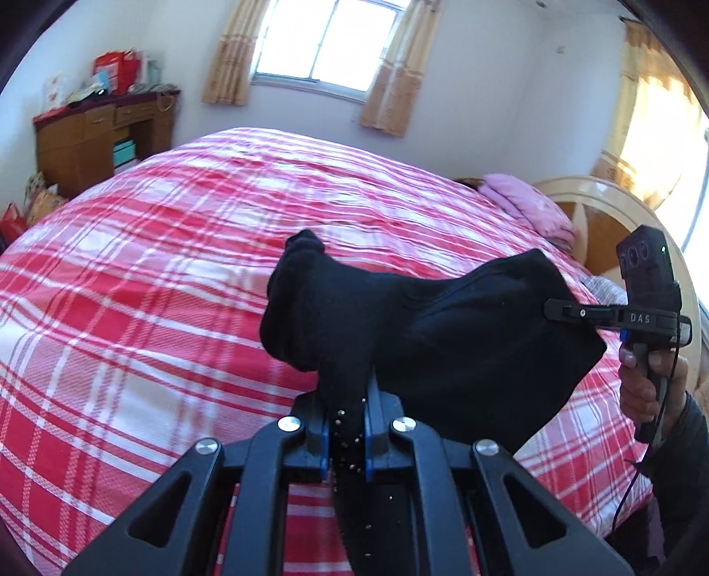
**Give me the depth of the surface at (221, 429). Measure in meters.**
0.145 meters

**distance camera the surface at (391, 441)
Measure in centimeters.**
7.5 centimeters

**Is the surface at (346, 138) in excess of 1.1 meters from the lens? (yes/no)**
yes

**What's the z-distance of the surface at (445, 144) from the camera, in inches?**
75.2 inches

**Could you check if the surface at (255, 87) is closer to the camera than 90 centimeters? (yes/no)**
no

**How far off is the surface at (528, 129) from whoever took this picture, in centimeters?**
153.1 centimeters

